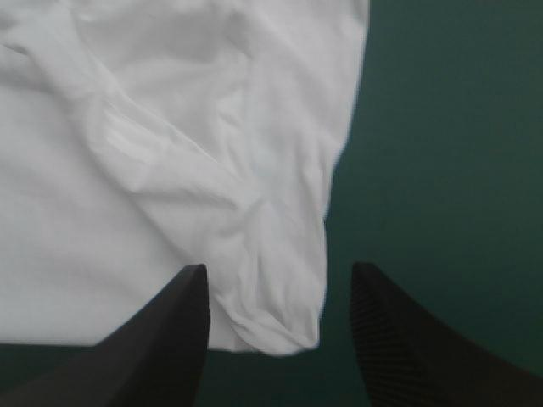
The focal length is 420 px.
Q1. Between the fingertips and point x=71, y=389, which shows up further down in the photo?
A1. point x=71, y=389

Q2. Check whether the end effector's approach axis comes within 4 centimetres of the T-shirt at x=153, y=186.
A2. nope

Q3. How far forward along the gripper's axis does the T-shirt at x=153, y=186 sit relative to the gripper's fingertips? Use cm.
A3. 14.0 centimetres

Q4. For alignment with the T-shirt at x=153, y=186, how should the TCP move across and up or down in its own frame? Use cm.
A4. left 7.4 centimetres / down 2.1 centimetres

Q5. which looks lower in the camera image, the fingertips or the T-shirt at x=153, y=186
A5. the fingertips

